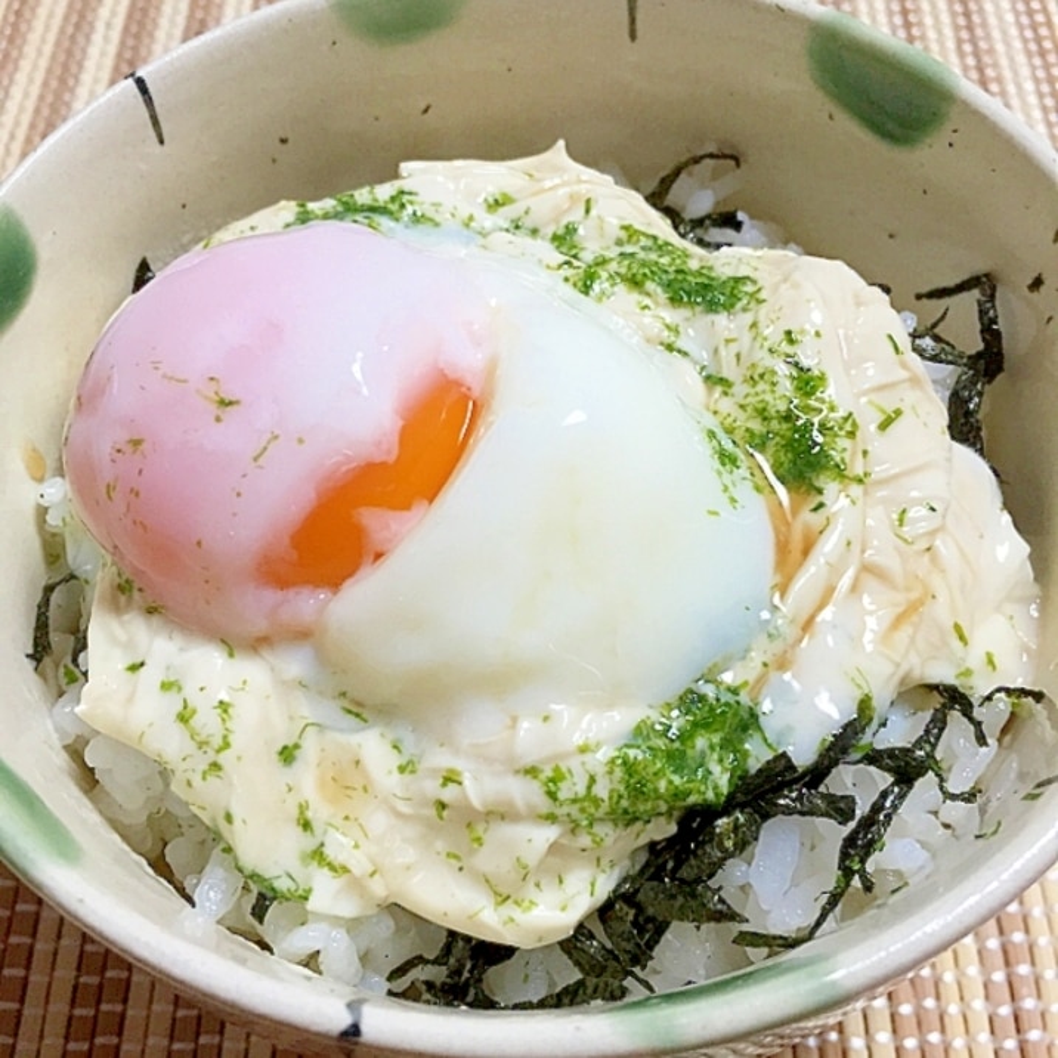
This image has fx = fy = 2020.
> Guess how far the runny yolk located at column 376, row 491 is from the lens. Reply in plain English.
That's 21.3 centimetres.
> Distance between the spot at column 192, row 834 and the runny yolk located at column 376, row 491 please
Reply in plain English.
That's roughly 4.9 centimetres.
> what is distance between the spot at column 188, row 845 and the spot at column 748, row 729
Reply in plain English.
Roughly 6.6 centimetres in a straight line.
